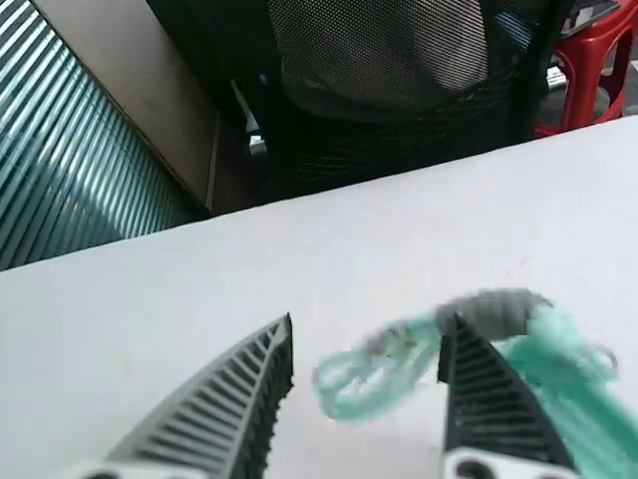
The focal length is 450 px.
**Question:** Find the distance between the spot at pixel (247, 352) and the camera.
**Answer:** 4.3 in

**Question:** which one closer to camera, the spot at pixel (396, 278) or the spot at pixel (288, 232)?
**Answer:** the spot at pixel (396, 278)

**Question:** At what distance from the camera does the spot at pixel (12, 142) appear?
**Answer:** 28.8 in

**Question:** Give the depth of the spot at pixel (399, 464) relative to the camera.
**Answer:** 11.9 in

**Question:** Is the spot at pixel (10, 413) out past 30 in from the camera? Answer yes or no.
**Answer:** no

